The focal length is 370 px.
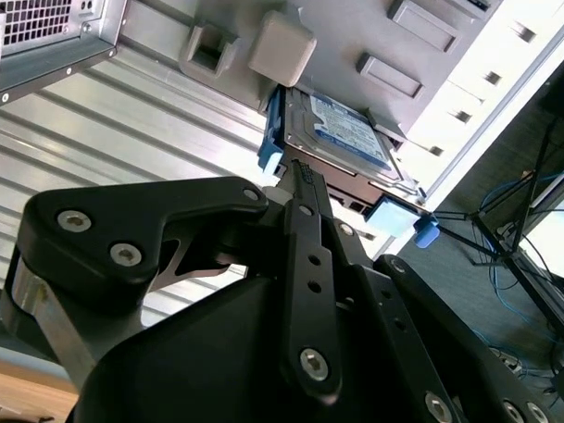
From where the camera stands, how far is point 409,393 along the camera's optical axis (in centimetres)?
6.6

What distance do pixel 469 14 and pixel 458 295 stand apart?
61.67 inches

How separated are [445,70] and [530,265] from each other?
1013 millimetres

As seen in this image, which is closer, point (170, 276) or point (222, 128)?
point (170, 276)

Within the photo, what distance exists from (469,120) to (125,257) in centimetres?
36.1

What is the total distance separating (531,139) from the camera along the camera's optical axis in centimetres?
121.6

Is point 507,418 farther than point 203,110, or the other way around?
point 203,110

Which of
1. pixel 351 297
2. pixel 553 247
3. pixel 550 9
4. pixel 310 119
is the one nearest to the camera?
pixel 351 297

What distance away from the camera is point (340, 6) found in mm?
292

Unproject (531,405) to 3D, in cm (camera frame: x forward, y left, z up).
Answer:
(8.0, -5.4, -4.2)

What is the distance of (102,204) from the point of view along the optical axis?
8.1 cm

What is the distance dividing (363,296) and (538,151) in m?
1.443

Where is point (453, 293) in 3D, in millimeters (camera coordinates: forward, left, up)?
(1612, -750, -361)

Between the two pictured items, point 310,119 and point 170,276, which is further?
point 310,119

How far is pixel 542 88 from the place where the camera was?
1.132 metres

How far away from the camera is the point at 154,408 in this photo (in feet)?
0.171

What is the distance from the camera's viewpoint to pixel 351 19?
297 mm

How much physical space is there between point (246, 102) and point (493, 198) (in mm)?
1274

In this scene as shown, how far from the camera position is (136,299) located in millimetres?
72

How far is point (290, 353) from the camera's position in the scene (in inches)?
2.52

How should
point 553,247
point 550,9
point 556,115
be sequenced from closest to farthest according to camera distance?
1. point 550,9
2. point 556,115
3. point 553,247

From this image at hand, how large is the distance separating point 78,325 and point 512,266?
3.947 ft

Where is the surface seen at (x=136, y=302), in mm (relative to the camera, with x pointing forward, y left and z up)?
(73, 29, -18)
